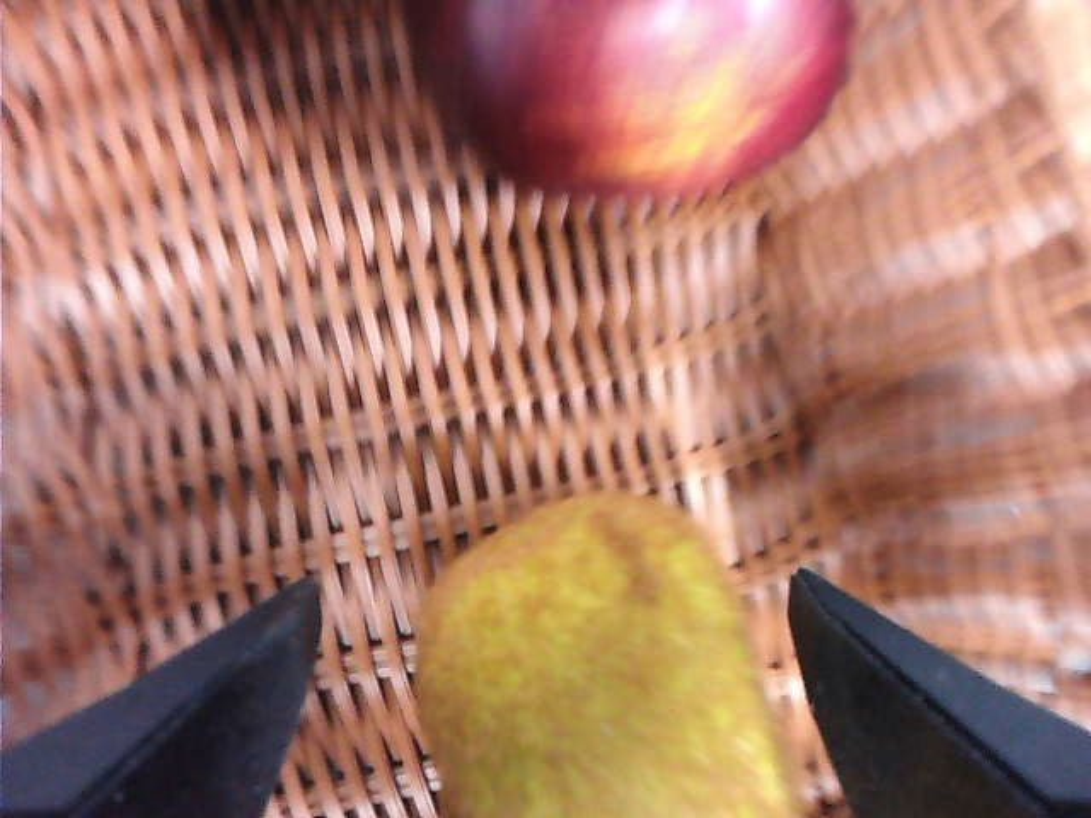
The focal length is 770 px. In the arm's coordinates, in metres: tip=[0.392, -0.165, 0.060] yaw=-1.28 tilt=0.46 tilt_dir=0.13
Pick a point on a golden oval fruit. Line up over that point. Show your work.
Golden oval fruit: at (597, 665)
Where the gripper would land: (564, 595)
Gap right in the image ≈ 0.002 m
Gap up in the image ≈ -0.006 m
Image right, in the arm's axes = (cos(yaw), sin(yaw)) = (cos(-1.28), sin(-1.28)) = (0.287, -0.958)
Image up, in the arm's axes = (-sin(yaw), cos(yaw)) = (0.958, 0.287)
Move = gap right · image right + gap up · image up = 0.002 · (0.287, -0.958) + (-0.006) · (0.958, 0.287) = (-0.005, -0.004) m
New position = tip + move = (0.392, -0.165) + (-0.005, -0.004) = (0.387, -0.169) m
Length of the move = √((-0.005)² + (-0.004)²) = 0.006 m
Lined up already (within 0.02 m)? 0.006 < 0.02, so yes
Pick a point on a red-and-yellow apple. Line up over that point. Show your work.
Red-and-yellow apple: at (631, 77)
Where the gripper would land: (564, 595)
Gap right in the image ≈ 0.007 m
Gap up in the image ≈ 0.071 m
Image right, in the arm's axes = (cos(yaw), sin(yaw)) = (cos(-1.28), sin(-1.28)) = (0.287, -0.958)
Image up, in the arm's axes = (-sin(yaw), cos(yaw)) = (0.958, 0.287)
Move = gap right · image right + gap up · image up = 0.007 · (0.287, -0.958) + 0.071 · (0.958, 0.287) = (0.070, 0.014) m
New position = tip + move = (0.392, -0.165) + (0.070, 0.014) = (0.462, -0.151) m
Length of the move = √(0.070² + 0.014²) = 0.071 m
Lined up already (within 0.02 m)? 0.071 ≥ 0.02, so no
